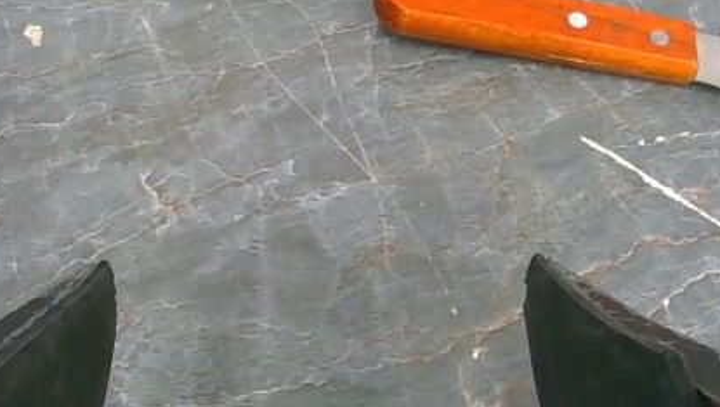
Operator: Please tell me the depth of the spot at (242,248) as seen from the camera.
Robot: Approximately 238 millimetres.
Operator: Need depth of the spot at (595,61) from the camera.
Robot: 265 millimetres, roughly.
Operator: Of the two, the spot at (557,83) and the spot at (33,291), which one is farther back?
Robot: The spot at (557,83) is further away.
